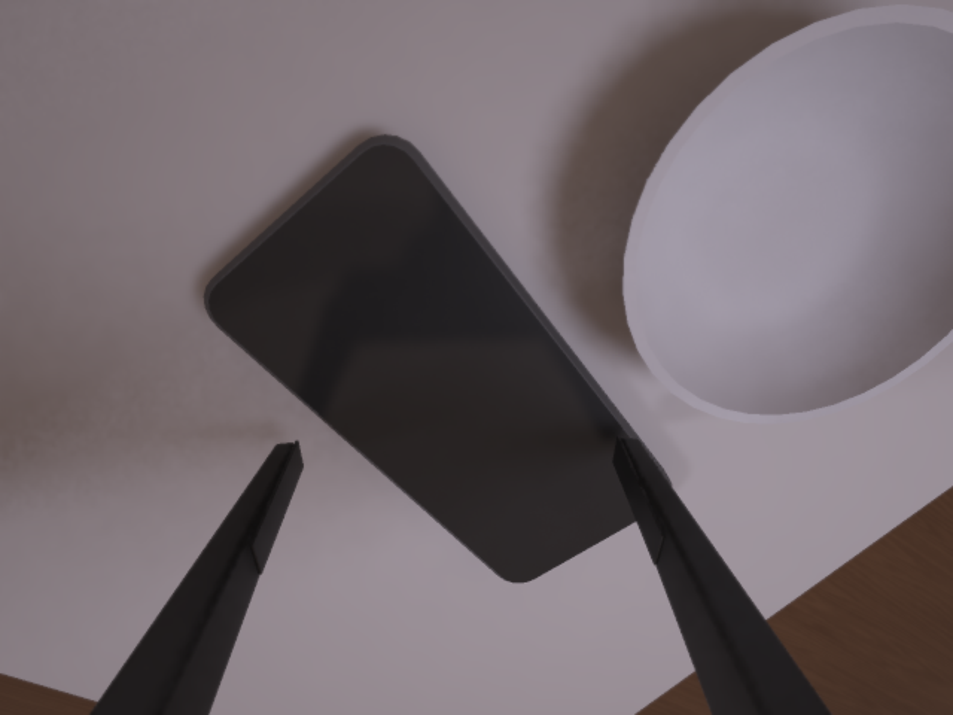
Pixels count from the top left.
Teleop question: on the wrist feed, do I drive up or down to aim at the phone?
up
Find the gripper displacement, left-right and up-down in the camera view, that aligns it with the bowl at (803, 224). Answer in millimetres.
right: 97, then up: 67
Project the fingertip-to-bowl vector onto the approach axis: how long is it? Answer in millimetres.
14
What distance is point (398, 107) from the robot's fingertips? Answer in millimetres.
99
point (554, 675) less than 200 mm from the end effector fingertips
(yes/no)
Yes.
